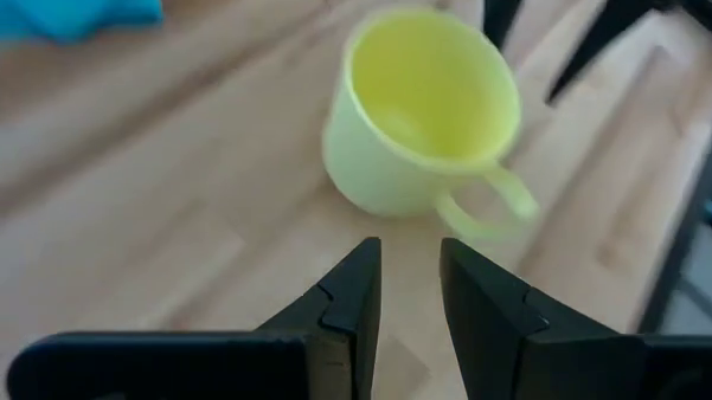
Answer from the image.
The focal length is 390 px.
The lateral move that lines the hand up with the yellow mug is 15 millimetres to the right.
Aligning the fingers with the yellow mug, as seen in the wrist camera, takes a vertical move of 10 millimetres up.
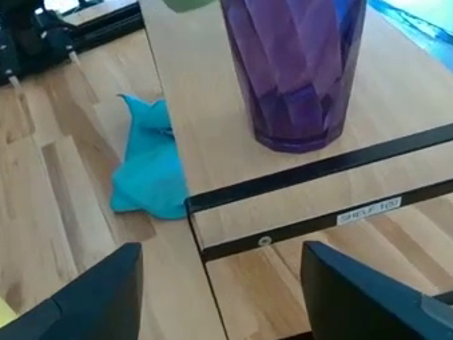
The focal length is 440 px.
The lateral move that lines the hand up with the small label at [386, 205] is 101 millimetres to the right.
